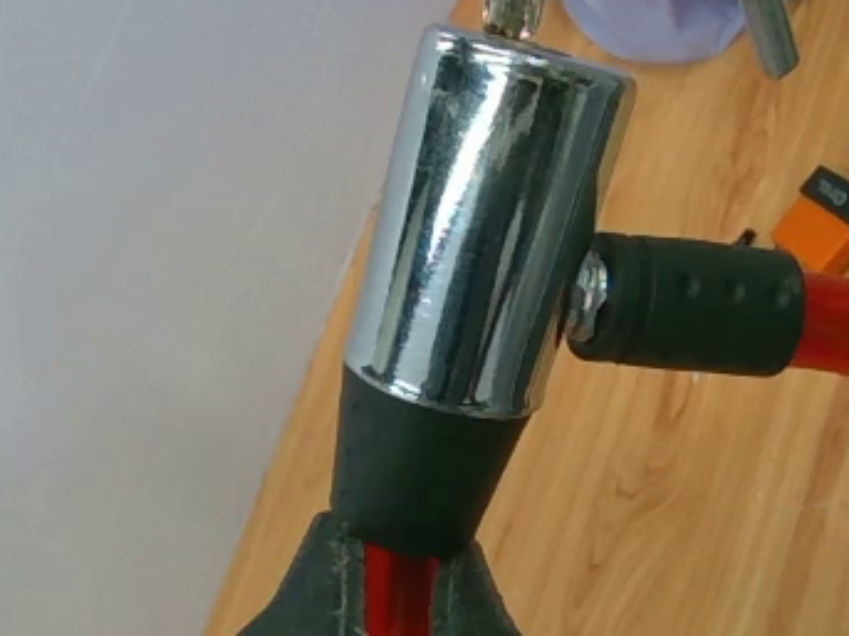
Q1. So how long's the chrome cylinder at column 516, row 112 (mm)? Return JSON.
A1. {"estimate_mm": 39}

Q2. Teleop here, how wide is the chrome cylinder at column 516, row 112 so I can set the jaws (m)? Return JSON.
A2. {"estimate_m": 0.023}

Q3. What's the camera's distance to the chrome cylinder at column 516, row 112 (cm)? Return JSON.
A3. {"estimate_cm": 10.8}

